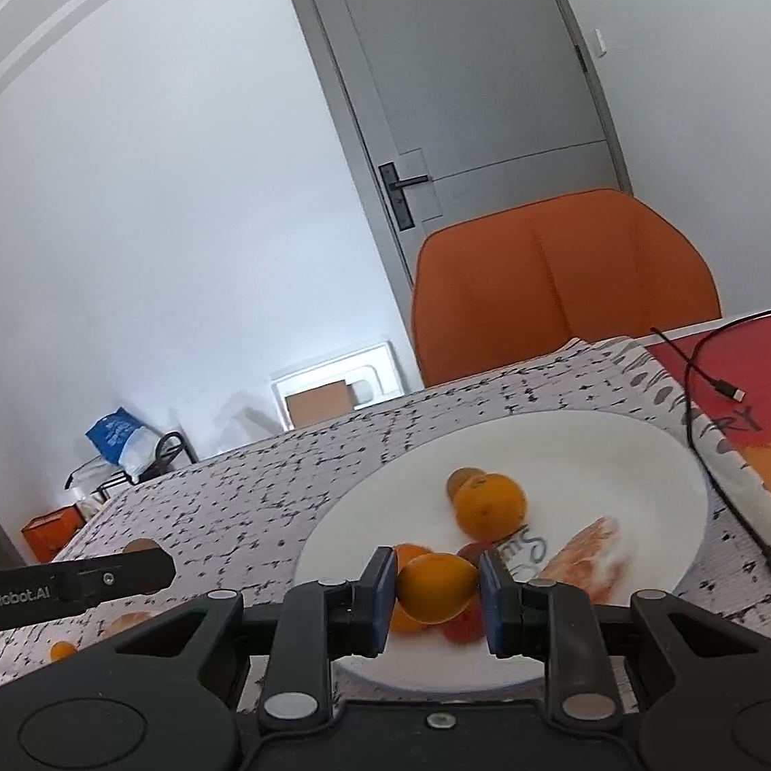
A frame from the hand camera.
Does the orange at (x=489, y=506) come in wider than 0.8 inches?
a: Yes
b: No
a
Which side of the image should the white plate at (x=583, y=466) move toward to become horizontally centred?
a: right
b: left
b
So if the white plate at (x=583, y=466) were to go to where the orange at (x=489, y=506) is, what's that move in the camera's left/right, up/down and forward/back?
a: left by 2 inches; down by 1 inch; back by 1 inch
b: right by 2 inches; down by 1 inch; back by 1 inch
a
